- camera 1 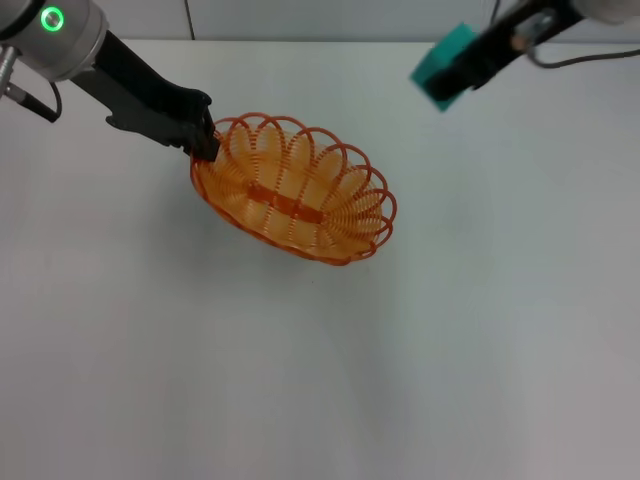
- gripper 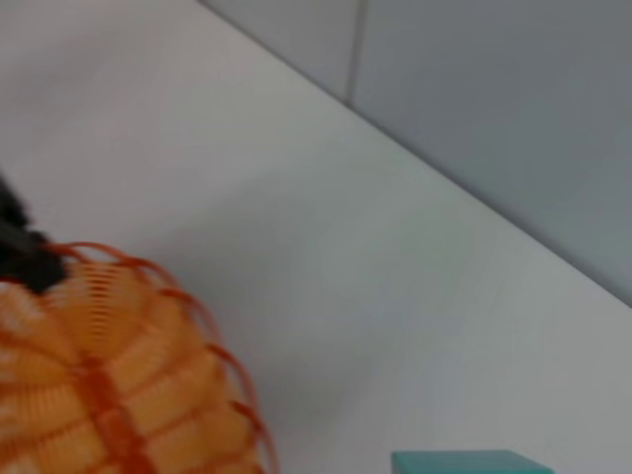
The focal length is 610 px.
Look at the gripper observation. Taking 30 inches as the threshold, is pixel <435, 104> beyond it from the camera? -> no
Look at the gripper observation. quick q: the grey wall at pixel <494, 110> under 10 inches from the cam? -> no
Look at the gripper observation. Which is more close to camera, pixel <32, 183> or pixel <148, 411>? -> Should be pixel <148, 411>.
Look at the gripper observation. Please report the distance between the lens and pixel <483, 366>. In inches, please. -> The depth is 16.9 inches.
